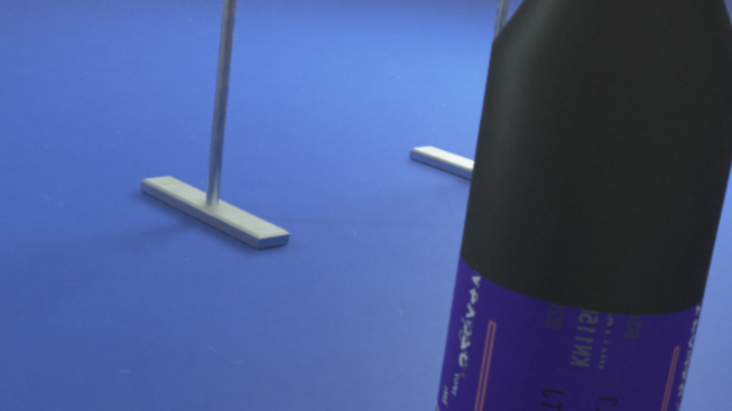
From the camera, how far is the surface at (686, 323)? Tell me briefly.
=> About 407 millimetres from the camera.
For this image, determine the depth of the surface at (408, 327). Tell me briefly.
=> Roughly 770 millimetres from the viewpoint.
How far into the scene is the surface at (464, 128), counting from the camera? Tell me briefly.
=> Estimated at 1387 millimetres.
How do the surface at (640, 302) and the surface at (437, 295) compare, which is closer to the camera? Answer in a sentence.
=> That's the surface at (640, 302).
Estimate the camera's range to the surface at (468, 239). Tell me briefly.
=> 421 millimetres, roughly.
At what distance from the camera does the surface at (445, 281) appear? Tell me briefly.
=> Looks like 864 millimetres.
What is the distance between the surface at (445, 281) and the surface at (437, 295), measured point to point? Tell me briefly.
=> approx 31 millimetres
